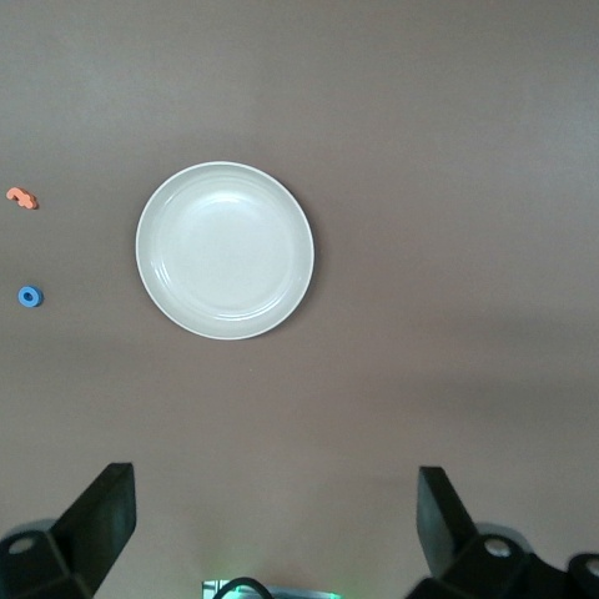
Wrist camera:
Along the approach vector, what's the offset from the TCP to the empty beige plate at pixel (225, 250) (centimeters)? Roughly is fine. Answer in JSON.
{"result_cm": 40}
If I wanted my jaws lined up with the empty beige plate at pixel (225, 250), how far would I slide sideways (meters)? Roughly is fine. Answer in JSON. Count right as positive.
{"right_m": -0.09}
